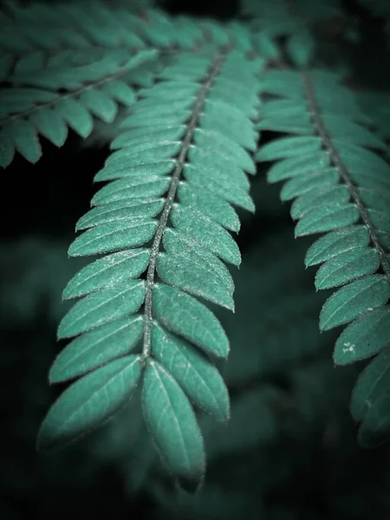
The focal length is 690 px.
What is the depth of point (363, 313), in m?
0.079
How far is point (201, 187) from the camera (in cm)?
9.2
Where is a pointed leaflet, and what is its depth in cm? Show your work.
Position in the image: (173, 425)
Edges: (149, 361), (196, 488)
Span in the image = sqrt((196 - 149)^2 + (488 - 361)^2) = 135 px
Actual span: about 1.4 cm
Distance from the camera = focal length * actual span / span in the image = 690 * 1.4 / 135 = 7.2 cm
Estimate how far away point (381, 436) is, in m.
0.072
